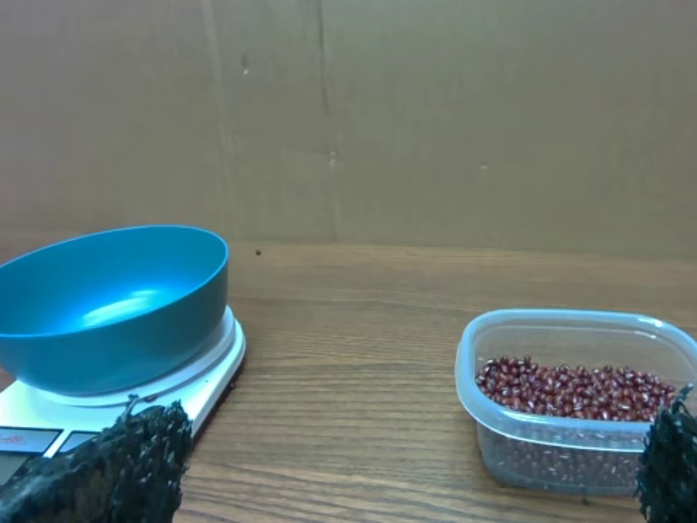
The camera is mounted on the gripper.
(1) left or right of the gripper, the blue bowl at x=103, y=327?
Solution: left
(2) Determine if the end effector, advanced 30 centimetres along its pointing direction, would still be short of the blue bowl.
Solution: no
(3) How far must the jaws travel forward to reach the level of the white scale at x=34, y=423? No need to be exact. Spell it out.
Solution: sixteen centimetres
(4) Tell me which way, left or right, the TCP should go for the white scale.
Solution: left
